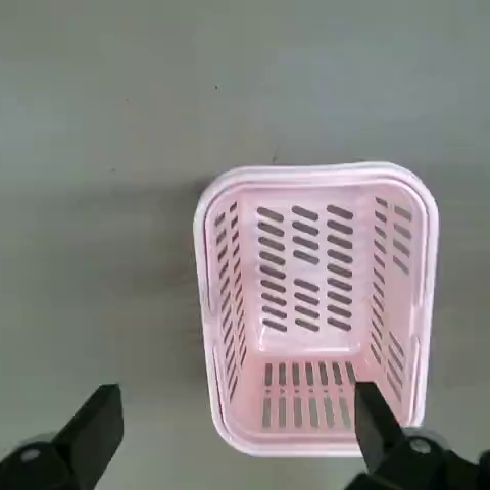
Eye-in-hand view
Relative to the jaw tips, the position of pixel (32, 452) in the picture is lower.
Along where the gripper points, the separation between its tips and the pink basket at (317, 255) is 33.1 cm.
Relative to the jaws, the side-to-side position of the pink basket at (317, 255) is 7.3 cm to the right.
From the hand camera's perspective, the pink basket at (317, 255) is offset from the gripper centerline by 0.6 cm up.
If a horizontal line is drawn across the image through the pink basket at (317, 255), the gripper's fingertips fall below it.
